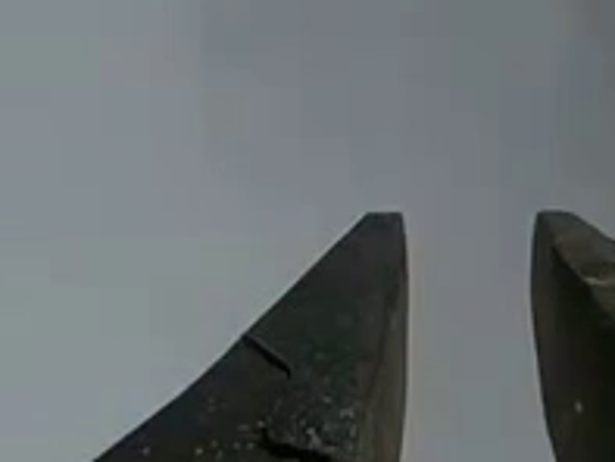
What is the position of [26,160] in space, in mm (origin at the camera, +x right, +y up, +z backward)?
(-82, 21, -305)

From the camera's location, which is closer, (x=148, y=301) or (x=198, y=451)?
(x=198, y=451)

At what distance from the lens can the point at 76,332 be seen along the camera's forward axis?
0.320m

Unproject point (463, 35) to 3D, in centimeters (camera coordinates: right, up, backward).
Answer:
(4.6, 5.7, -29.0)

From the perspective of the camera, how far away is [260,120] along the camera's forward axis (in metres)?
0.299

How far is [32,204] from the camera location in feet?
1.014

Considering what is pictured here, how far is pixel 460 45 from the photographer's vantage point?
0.955 ft

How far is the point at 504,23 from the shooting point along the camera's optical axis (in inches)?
11.37

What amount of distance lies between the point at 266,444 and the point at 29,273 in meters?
0.265

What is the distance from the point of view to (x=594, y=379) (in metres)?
0.084

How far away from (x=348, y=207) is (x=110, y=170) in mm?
71

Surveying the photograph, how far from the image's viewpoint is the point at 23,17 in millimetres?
293

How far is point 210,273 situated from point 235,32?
0.073m

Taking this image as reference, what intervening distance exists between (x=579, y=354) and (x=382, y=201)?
0.218 m

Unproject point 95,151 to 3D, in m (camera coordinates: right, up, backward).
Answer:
(-0.062, 0.024, -0.304)

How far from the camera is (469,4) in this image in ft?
0.944

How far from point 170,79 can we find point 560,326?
8.63 inches

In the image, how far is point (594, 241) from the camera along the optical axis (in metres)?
0.095
